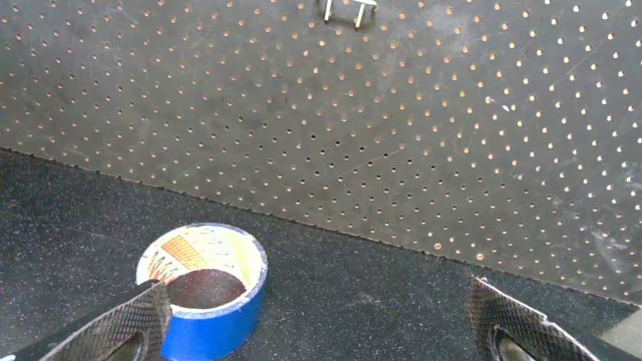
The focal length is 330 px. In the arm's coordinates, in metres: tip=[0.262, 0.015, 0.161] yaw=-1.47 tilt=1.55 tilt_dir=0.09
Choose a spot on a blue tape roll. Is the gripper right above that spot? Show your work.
Blue tape roll: pixel (211, 331)
Spot straight below the gripper: below the image
Gap right in the image: about -0.044 m
Gap up in the image: about 0.062 m
Image right, in the arm's axes = (cos(yaw), sin(yaw)) = (cos(-1.47), sin(-1.47)) = (0.101, -0.995)
Image up, in the arm's axes = (-sin(yaw), cos(yaw)) = (0.995, 0.101)
Move = gap right * image right + gap up * image up = -0.044 * (0.101, -0.995) + 0.062 * (0.995, 0.101) = (0.057, 0.050) m
Goal = tip + move = (0.262, 0.015) + (0.057, 0.050) = (0.319, 0.065) m
Length of the move = sqrt(0.057^2 + 0.050^2) = 0.076 m
Lined up (within 0.02 m)? 0.076 >= 0.02, so no
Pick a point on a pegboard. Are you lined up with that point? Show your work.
Pegboard: pixel (426, 130)
Spot straight below the gripper: below the image
Gap right in the image: about 0.111 m
Gap up in the image: about 0.243 m
Image right, in the arm's axes = (cos(yaw), sin(yaw)) = (cos(-1.47), sin(-1.47)) = (0.101, -0.995)
Image up, in the arm's axes = (-sin(yaw), cos(yaw)) = (0.995, 0.101)
Move = gap right * image right + gap up * image up = 0.111 * (0.101, -0.995) + 0.243 * (0.995, 0.101) = (0.253, -0.086) m
Goal = tip + move = (0.262, 0.015) + (0.253, -0.086) = (0.515, -0.071) m
Length of the move = sqrt(0.253^2 + (-0.086)^2) = 0.267 m
Lined up (within 0.02 m)? 0.267 >= 0.02, so no
